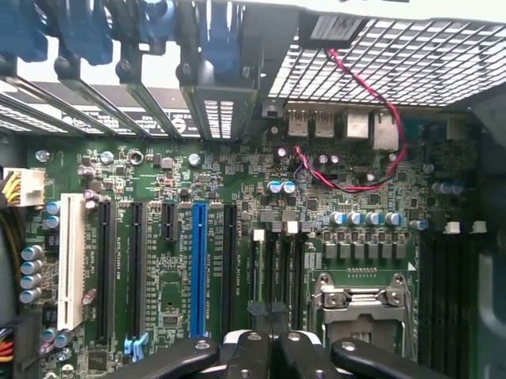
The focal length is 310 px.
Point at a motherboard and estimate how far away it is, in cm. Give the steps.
Location: (190, 238)
Edge pixels: (27, 260), (418, 237)
Apparent span = sqrt((418 - 27)^2 + (260 - 237)^2) = 392 px
Real span: about 27.0 cm
Depth = focal length * real span / apparent span = 310 * 27.0 / 392 = 21.4 cm
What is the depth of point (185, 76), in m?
0.108
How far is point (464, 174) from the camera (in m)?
0.233
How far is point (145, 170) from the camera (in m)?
0.213
